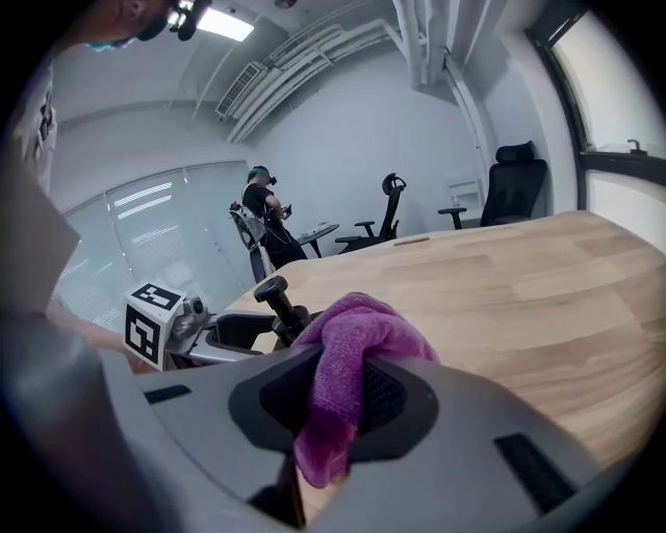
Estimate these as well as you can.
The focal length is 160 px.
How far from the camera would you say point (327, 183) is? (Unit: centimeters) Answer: 209.5
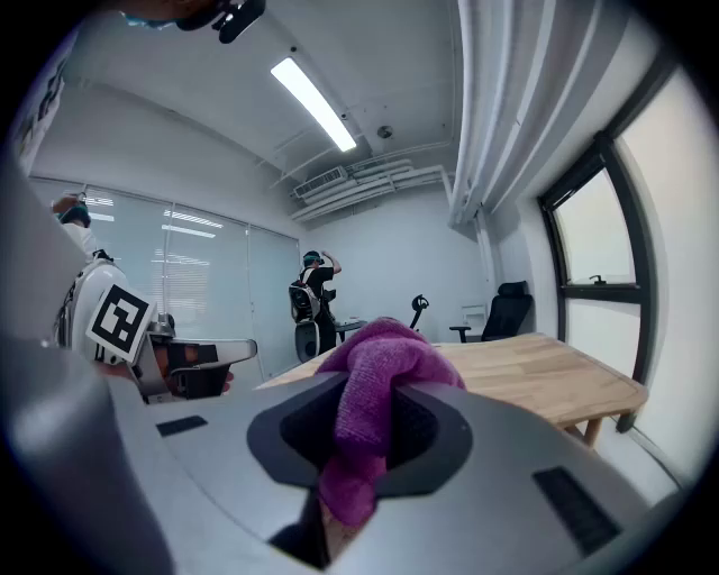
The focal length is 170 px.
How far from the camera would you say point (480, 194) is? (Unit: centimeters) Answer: 144.0
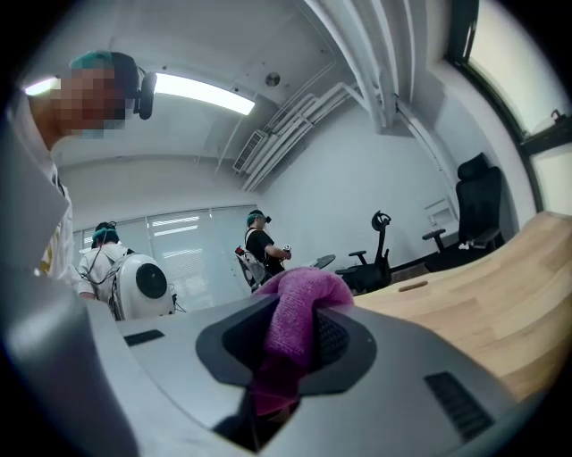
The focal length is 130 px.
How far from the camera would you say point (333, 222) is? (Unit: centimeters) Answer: 220.8
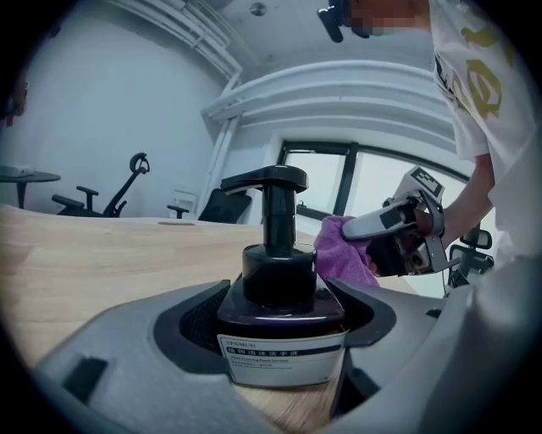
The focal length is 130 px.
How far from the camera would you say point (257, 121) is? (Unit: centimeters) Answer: 156.3
